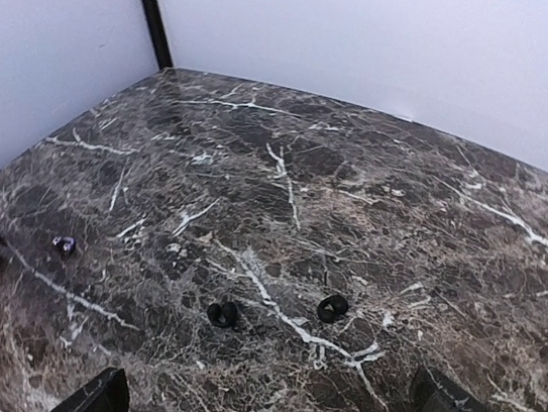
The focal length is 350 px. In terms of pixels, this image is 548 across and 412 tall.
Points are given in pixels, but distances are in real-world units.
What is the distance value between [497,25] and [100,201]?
0.584 meters

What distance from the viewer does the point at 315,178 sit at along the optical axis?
1.357 feet

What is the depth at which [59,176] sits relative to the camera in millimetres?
486

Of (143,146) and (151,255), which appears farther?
(143,146)

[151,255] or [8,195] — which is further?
[8,195]

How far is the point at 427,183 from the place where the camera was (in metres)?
0.389

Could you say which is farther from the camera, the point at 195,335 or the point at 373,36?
the point at 373,36

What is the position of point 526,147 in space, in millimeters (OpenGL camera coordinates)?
(376, 89, -418)

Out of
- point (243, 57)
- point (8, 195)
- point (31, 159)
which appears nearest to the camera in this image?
point (8, 195)

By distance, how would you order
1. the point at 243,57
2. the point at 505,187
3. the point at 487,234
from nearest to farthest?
the point at 487,234 < the point at 505,187 < the point at 243,57

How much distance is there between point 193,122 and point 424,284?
16.88 inches

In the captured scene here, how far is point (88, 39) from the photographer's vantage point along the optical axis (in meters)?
0.650

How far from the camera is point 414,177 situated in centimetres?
39.9

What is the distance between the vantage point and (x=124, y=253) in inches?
13.85

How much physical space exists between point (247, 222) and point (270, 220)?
0.025 m

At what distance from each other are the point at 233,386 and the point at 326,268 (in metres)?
0.136

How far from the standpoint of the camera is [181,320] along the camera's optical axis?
287mm

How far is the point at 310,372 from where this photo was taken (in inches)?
9.61

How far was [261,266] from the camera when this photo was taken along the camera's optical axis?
325 mm

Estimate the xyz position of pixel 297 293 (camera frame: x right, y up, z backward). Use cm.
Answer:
(2.1, -7.7, -30.0)

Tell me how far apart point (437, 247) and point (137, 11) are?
82.5 cm

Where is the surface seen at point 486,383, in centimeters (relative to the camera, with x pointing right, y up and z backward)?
(17.0, -13.8, -21.3)

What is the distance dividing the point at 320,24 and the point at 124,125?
38.8 centimetres
